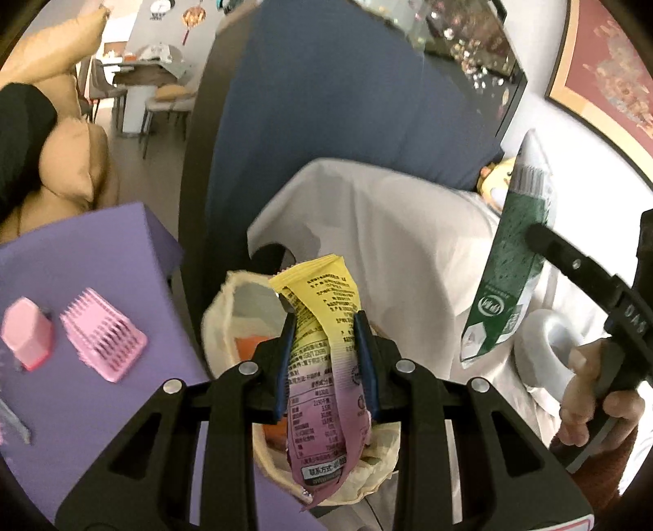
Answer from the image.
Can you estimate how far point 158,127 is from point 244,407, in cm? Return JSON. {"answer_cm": 312.5}
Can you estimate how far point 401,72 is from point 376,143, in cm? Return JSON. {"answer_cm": 15.3}
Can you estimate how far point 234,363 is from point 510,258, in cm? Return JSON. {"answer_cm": 21.8}
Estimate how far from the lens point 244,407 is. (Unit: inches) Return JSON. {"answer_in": 2.5}
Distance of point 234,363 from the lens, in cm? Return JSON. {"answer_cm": 18.4}
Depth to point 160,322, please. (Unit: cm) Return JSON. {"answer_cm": 20.0}
